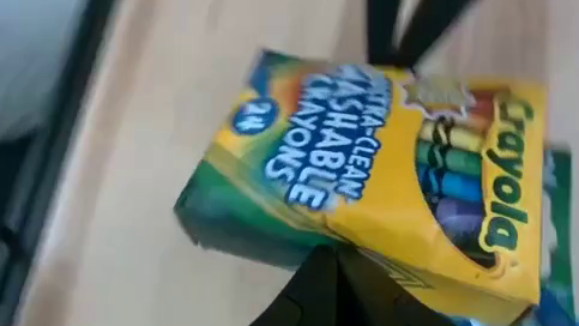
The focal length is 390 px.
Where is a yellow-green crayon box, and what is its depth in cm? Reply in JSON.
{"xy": [368, 156], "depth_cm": 9.3}
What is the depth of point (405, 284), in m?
0.091
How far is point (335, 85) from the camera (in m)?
0.104
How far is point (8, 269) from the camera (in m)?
0.178
